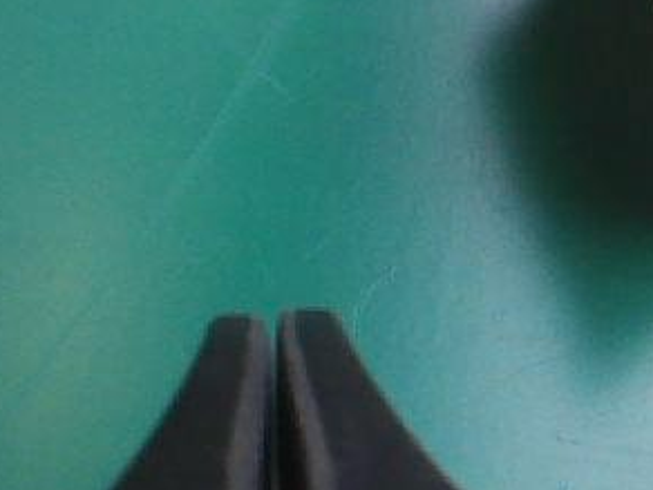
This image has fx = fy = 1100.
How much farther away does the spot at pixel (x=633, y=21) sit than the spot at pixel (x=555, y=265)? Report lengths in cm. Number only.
5.9
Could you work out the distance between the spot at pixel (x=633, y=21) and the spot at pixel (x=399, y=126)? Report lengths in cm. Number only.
9.3
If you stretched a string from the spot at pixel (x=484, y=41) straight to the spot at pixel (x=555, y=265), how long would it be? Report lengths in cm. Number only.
9.1
